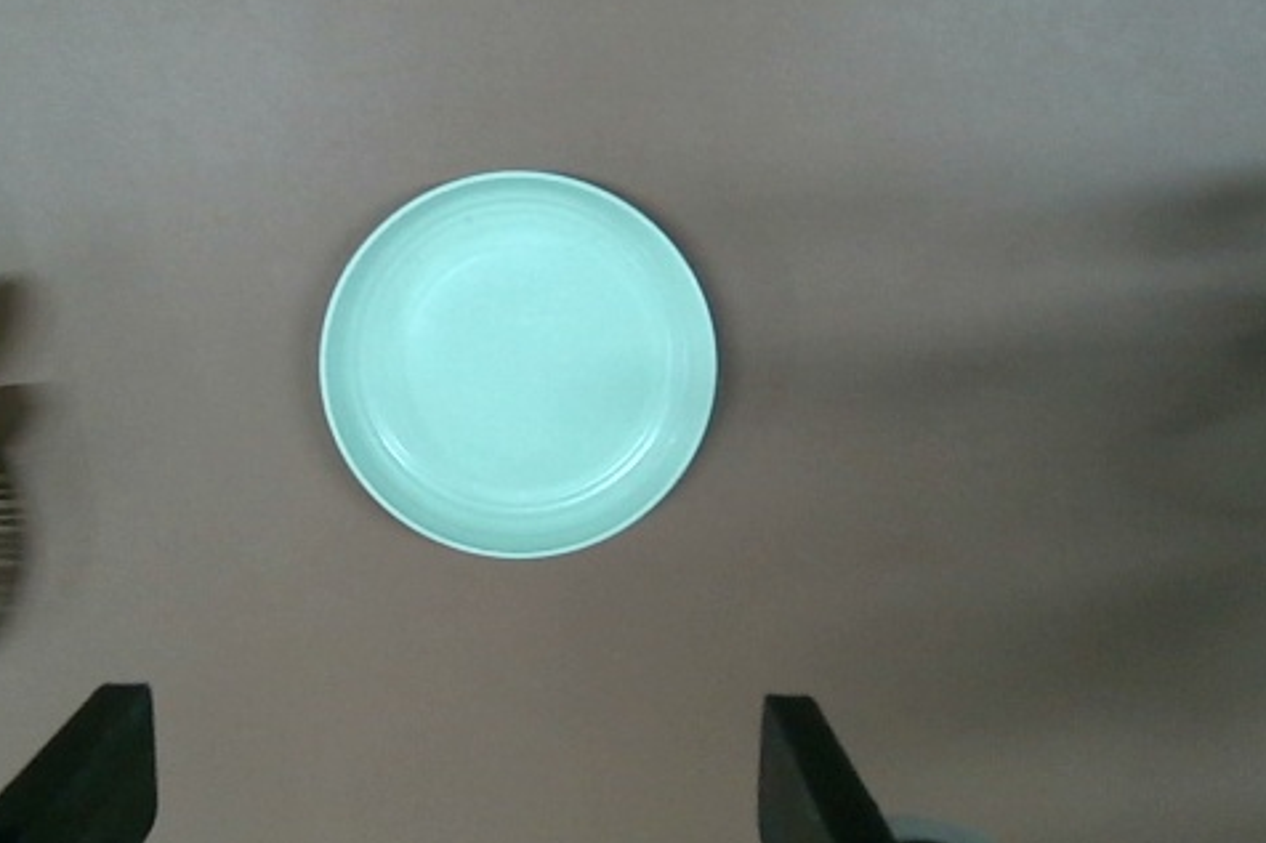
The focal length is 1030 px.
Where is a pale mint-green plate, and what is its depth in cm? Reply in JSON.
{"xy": [519, 344], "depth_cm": 53.6}
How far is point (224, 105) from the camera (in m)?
0.513
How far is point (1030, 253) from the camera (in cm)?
53.2
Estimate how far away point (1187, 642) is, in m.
0.580
